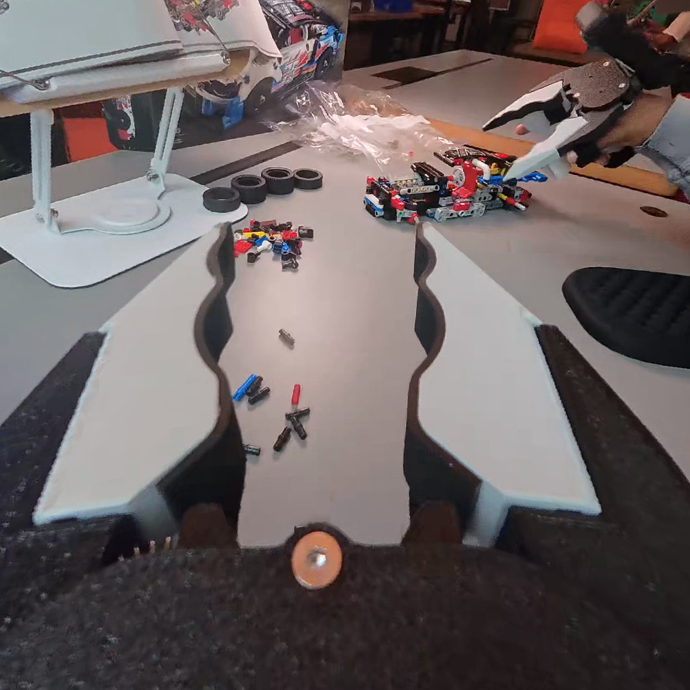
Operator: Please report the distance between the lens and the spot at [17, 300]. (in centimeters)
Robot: 36 centimeters
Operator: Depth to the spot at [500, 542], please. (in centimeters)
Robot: 7 centimeters
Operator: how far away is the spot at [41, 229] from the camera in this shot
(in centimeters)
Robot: 43 centimeters
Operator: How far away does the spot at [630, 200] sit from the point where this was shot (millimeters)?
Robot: 654 millimeters
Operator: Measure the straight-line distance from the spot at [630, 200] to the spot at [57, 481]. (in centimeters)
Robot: 79 centimeters
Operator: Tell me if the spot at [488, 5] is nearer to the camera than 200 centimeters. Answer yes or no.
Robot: no
